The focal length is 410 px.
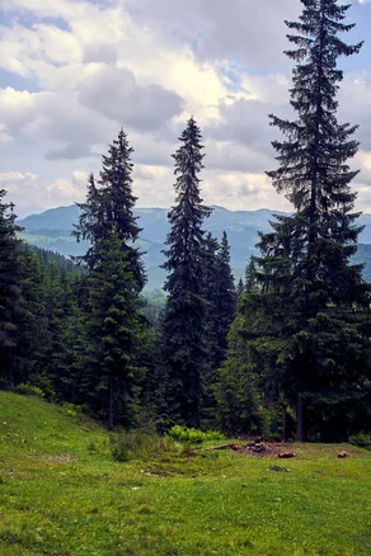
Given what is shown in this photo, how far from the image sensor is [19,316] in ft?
109

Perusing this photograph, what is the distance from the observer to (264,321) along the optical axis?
25998 mm

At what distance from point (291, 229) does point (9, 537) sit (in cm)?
2092

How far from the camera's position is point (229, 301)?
54017mm

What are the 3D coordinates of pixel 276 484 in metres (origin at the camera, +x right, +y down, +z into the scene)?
(3.28, 7.41, 15.23)

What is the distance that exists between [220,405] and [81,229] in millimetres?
18675

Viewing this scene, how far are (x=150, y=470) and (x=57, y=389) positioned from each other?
26202 mm

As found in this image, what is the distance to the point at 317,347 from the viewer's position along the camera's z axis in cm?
2358

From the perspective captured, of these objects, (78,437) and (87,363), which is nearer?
(78,437)

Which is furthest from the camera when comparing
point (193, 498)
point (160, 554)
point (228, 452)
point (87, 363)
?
point (87, 363)

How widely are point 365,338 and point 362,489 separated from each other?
11525mm

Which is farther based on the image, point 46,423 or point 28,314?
point 28,314

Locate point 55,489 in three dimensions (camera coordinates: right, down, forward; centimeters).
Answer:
(-378, 613, 1247)

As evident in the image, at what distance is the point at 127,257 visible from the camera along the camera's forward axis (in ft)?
114

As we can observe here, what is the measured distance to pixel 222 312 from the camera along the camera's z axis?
53052 mm

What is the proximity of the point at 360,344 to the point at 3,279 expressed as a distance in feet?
84.9

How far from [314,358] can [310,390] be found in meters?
1.90

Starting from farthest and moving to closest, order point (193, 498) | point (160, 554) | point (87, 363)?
point (87, 363) > point (193, 498) > point (160, 554)

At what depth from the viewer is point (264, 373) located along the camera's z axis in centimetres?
2634

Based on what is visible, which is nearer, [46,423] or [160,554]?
[160,554]

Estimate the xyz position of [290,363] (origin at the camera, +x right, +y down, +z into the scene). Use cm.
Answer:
(623, 506, 2468)

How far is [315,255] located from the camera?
2396 centimetres

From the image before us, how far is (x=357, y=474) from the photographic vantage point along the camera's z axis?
1813 centimetres
